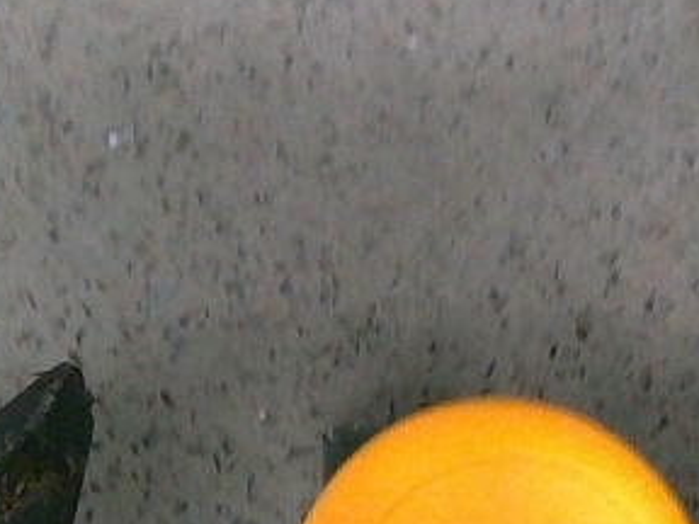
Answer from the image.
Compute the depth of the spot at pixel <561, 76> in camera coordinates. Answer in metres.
Approx. 0.176 m.
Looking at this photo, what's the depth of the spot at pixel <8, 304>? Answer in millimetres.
Approx. 160 mm.
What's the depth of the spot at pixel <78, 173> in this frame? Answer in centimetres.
Approx. 16.5 cm.
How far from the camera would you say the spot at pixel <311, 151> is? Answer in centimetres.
Approx. 16.9 cm.
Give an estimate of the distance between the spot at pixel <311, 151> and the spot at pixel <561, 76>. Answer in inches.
Approx. 1.9 in.
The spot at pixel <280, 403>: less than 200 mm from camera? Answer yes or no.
Yes.
